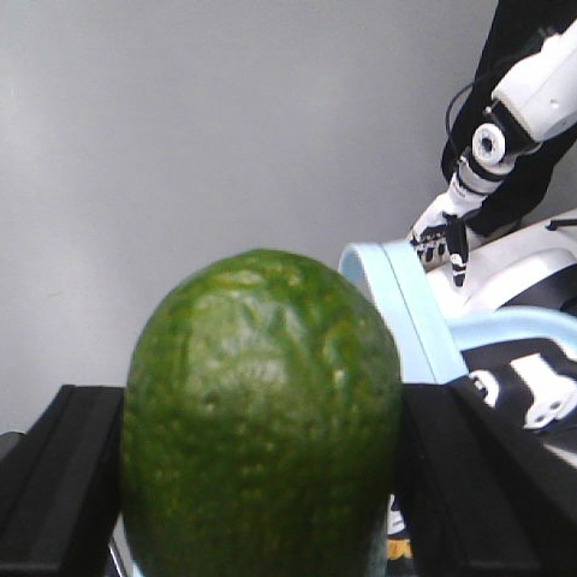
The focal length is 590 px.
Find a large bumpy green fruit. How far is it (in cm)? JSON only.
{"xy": [262, 420], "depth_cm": 9.7}
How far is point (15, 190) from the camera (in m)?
1.427
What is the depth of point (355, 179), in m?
1.606
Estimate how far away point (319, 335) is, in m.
0.104
